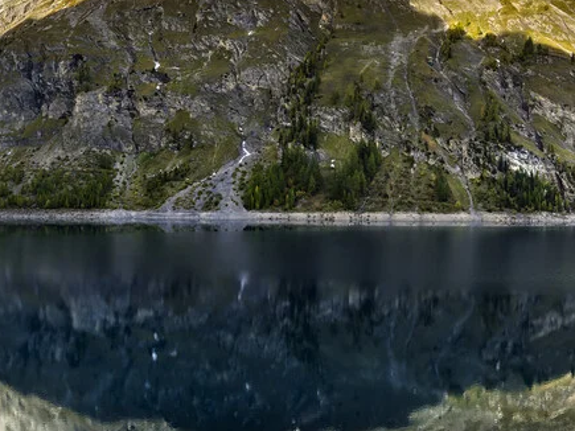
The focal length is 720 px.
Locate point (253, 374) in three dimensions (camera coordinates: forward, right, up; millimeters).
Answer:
(50129, -2514, -11258)

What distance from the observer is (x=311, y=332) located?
63047 millimetres

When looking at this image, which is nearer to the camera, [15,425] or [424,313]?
[15,425]

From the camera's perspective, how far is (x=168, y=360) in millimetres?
53505

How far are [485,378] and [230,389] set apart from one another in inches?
700

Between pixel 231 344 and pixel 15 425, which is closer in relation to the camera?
pixel 15 425

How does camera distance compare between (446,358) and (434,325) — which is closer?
(446,358)

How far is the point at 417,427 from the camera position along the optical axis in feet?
134

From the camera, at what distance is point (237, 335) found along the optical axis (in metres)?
61.2

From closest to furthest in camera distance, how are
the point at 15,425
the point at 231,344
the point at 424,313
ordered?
the point at 15,425, the point at 231,344, the point at 424,313

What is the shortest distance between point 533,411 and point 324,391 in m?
12.4

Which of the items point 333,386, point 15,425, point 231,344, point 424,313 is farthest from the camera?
point 424,313

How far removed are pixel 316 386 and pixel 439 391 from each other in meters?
7.92

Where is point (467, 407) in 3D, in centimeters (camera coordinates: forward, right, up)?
(4455, 1071, -1171)

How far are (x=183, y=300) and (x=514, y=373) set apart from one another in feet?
119

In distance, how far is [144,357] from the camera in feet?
178

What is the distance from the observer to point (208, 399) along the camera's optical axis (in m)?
44.5

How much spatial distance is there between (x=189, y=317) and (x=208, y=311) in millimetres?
3281

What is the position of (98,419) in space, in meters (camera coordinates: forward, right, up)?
(40.91, -11.13, -12.05)

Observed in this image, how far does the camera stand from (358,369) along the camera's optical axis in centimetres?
5258

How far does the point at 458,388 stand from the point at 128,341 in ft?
87.7

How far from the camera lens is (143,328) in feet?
209

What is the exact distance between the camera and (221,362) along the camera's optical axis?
2084 inches
